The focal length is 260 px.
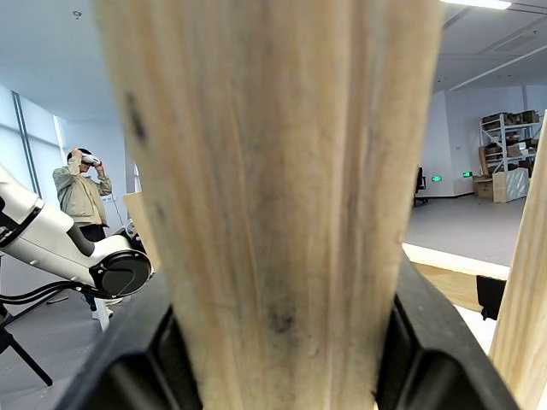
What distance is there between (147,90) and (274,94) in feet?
0.067

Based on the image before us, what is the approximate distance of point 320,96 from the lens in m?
0.043

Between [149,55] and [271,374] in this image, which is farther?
[271,374]

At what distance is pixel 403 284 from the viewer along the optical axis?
64mm

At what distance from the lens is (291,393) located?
6.7cm

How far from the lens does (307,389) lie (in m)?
0.066

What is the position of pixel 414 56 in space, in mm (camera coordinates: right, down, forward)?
(21, -26, 42)

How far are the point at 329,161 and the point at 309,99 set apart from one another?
11 mm

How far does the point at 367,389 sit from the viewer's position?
0.222 feet

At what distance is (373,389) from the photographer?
6.8 centimetres

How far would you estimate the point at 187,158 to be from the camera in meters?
0.046

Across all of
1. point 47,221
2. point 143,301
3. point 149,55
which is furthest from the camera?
point 47,221

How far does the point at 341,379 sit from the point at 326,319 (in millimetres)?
19

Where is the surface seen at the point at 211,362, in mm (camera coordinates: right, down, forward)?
(-17, 35, 63)

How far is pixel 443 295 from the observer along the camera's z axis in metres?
0.063

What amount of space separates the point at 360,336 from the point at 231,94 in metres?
0.058

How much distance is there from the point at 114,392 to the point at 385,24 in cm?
8.0

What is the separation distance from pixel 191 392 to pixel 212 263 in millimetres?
37

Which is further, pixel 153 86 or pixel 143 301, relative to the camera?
pixel 143 301

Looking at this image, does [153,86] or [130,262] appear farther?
[130,262]

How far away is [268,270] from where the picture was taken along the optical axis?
0.055 metres

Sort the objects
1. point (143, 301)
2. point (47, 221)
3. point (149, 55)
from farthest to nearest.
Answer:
point (47, 221) > point (143, 301) > point (149, 55)

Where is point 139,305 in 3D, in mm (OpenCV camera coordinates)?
(-35, 21, 63)
